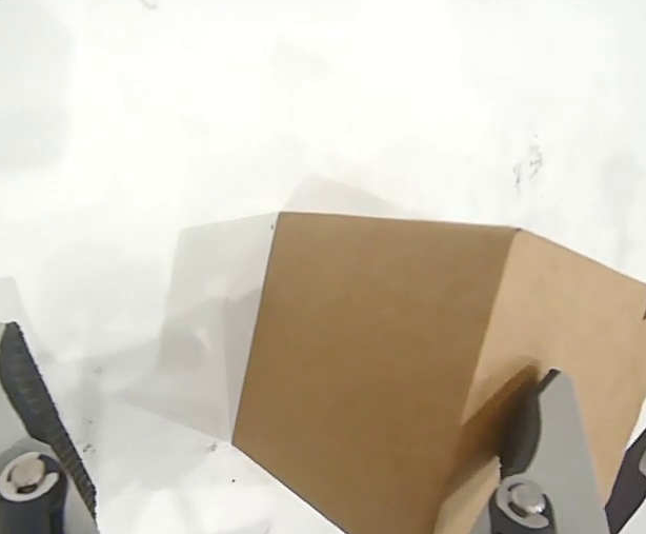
1. How far is the small brown cardboard carton near (374, 355) to point (321, 194)? Roughly is fine.
3 in.
2. How far is the small brown cardboard carton near (374, 355) from me, looking through this camera? Roughly is fine.
5 in.
3. What's the z-distance of point (535, 12) from the camera? Roughly is fine.
9 in.
4. Check whether point (374, 362) lies at a greater depth than point (420, 19). Yes or no?
No.
5. Give the depth of point (174, 137) relative to the camera. Roughly is fine.
5 in.
6. Tell me the distance from the camera to point (321, 194). Roughly is fine.
7 in.
7. Depth reading at point (296, 440)? Roughly is fine.
5 in.
8. Range to point (106, 78)? Roughly is fine.
5 in.
